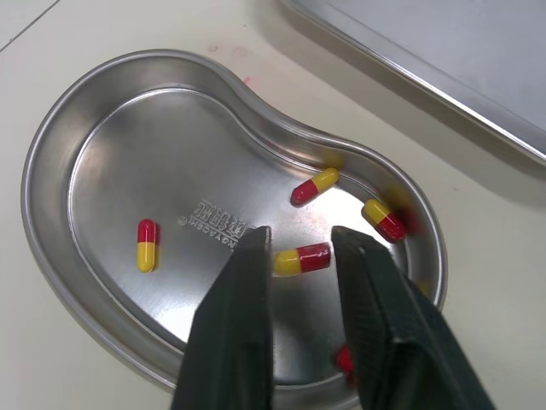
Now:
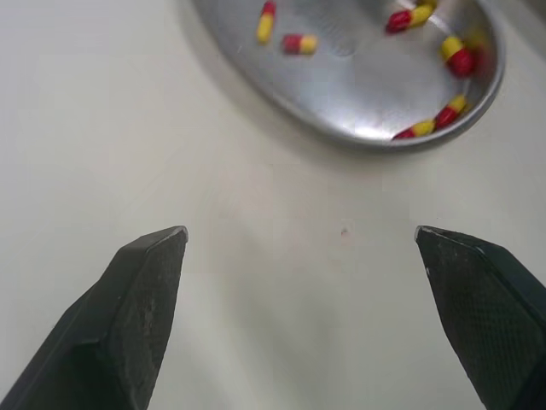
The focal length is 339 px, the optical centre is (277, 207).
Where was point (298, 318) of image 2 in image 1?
out of view
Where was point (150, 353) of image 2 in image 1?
on the gripper
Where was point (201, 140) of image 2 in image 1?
[120, 393]
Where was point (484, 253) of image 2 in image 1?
on the gripper
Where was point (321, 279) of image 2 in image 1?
out of view
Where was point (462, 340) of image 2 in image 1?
on the gripper
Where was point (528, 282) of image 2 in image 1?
on the gripper
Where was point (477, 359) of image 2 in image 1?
on the gripper
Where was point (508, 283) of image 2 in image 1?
on the gripper
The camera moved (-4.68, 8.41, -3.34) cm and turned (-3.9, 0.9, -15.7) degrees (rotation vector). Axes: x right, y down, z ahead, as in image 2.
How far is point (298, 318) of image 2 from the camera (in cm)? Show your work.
In image 1: out of view, so can't triangulate
Estimated depth ≈ 16.2 cm
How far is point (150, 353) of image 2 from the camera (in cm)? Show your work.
In image 1: it moves with the camera, so can't triangulate
Estimated depth ≈ 7.1 cm
